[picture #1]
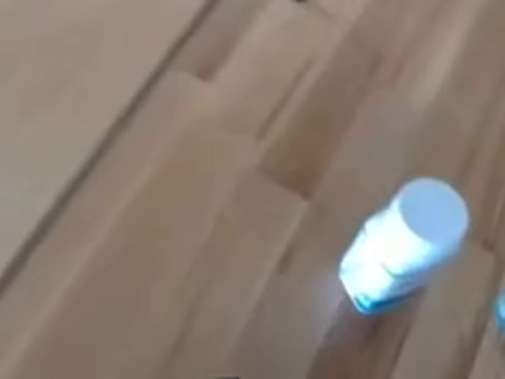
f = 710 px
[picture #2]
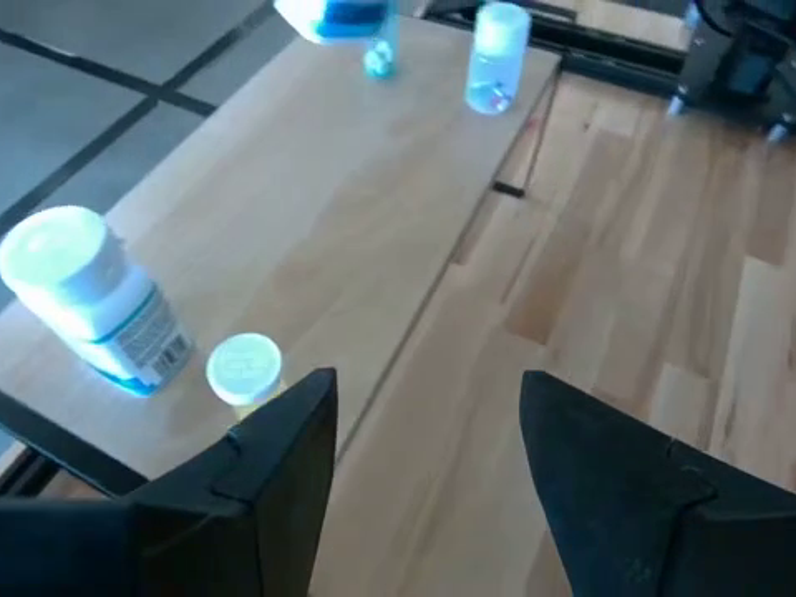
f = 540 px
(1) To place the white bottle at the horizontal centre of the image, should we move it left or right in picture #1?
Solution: left
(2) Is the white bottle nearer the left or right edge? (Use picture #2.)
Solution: left
